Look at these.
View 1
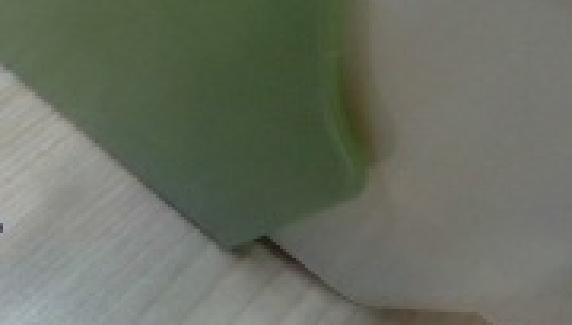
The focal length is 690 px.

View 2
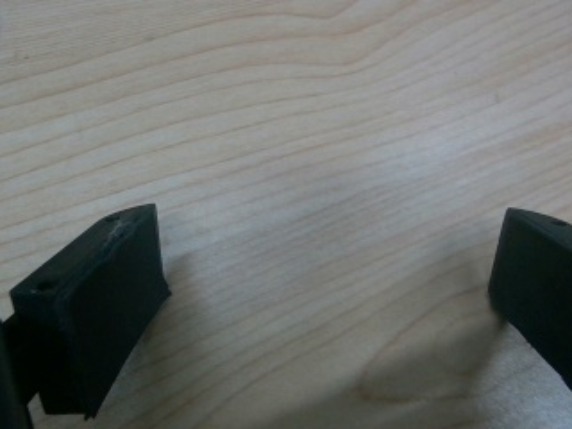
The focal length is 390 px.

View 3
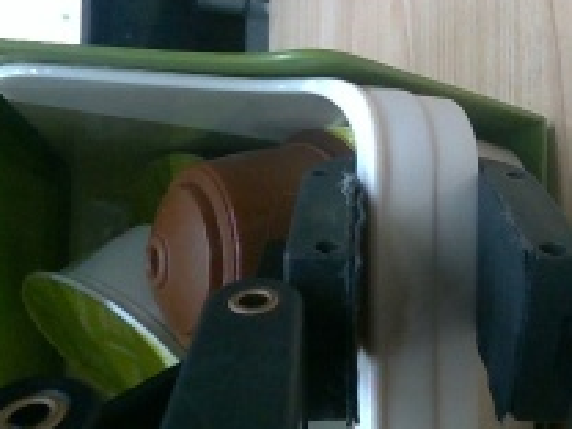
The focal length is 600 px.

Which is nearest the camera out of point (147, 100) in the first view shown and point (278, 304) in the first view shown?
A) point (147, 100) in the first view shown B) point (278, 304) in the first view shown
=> A) point (147, 100) in the first view shown
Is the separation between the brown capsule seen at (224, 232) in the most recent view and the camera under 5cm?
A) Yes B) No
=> B) No
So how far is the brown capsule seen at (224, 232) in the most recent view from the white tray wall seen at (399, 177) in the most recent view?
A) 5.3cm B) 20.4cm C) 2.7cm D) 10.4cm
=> C) 2.7cm
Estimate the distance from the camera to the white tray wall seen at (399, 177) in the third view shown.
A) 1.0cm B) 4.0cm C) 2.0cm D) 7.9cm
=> D) 7.9cm
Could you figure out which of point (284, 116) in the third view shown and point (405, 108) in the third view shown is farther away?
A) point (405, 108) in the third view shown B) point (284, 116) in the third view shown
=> B) point (284, 116) in the third view shown
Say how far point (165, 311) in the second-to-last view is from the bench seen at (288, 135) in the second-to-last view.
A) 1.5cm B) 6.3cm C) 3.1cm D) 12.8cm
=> B) 6.3cm
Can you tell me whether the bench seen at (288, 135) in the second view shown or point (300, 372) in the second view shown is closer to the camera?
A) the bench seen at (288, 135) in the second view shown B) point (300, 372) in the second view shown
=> B) point (300, 372) in the second view shown
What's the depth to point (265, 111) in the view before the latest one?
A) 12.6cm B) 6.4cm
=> A) 12.6cm
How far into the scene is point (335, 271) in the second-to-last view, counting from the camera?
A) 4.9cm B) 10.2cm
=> B) 10.2cm
